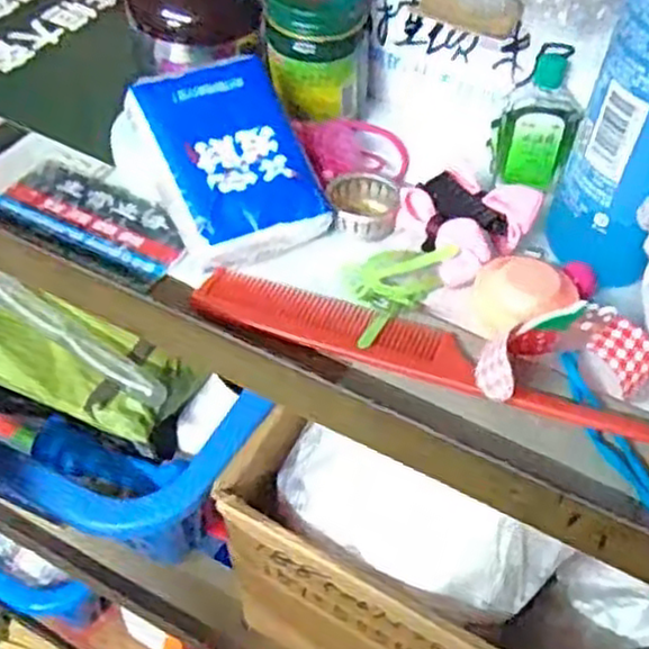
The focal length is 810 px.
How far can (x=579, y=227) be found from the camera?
30.5cm

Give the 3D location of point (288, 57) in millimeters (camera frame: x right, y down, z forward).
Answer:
(-15, -113, 345)

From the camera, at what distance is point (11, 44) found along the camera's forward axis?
422 mm

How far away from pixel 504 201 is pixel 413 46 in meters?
0.097

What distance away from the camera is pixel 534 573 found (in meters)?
0.453

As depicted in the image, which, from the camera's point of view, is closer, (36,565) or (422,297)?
(422,297)

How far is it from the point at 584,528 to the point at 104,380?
1.367 ft

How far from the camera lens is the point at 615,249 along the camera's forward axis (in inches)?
11.59

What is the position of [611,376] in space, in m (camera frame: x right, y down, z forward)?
(0.102, 0.018, 0.280)

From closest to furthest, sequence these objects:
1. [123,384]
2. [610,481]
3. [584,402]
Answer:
1. [610,481]
2. [584,402]
3. [123,384]

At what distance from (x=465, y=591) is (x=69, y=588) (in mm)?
576

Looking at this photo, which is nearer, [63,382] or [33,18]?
[33,18]

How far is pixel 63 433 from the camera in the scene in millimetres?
602

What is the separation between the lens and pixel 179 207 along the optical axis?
0.996ft

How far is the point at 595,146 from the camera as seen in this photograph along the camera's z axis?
0.283 m

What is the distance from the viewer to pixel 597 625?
497 mm

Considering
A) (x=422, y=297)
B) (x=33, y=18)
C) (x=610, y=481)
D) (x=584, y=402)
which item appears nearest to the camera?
(x=610, y=481)

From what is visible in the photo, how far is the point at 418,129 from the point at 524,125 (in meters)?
0.062

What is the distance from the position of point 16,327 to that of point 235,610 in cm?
26.4

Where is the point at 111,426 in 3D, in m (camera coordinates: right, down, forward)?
(-0.140, 0.068, 0.555)

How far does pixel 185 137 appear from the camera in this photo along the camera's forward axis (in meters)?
0.307

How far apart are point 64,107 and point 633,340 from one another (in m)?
0.329

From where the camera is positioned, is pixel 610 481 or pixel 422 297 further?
pixel 422 297
